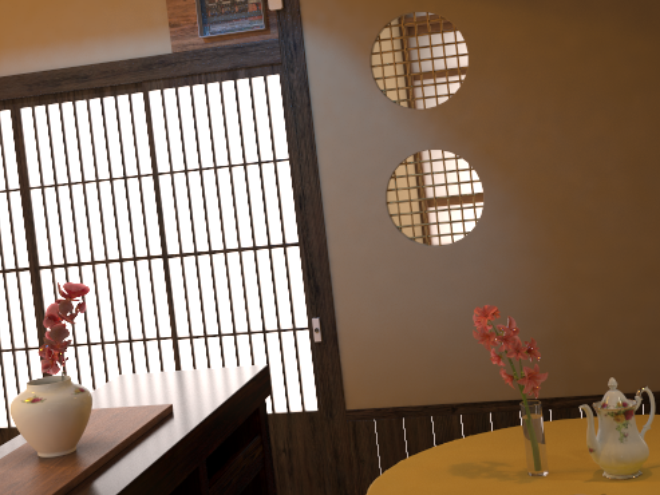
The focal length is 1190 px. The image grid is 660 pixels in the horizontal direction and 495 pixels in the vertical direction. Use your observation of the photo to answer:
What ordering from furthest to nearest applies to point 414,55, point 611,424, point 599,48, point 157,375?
point 414,55 > point 599,48 > point 157,375 > point 611,424

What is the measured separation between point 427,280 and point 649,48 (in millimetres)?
1339

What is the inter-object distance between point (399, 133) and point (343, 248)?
56 cm

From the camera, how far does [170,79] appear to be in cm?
532

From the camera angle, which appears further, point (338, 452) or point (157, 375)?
point (338, 452)

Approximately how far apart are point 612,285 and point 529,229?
411 mm

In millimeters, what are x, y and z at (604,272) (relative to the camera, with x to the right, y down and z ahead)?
(1145, 100, 5039)

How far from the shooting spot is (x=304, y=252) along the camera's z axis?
5265 millimetres

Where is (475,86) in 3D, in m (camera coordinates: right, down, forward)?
(0.62, -0.69, 5.05)

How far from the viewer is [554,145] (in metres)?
5.02

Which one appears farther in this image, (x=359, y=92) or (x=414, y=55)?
(x=414, y=55)

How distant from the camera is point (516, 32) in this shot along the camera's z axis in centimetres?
500

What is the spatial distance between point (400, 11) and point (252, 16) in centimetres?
66

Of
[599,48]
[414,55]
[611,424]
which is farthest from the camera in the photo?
[414,55]

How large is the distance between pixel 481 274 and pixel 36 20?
7.65ft

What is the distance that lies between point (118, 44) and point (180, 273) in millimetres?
2291

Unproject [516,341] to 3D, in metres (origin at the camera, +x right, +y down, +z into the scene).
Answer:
(0.49, 0.25, 3.21)

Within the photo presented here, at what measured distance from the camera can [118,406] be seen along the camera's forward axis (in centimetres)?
330

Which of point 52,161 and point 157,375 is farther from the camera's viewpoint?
point 52,161

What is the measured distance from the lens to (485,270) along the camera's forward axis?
513 centimetres

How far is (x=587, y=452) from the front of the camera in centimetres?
337

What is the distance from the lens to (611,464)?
3.08 metres

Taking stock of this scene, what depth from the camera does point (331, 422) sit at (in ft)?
17.5
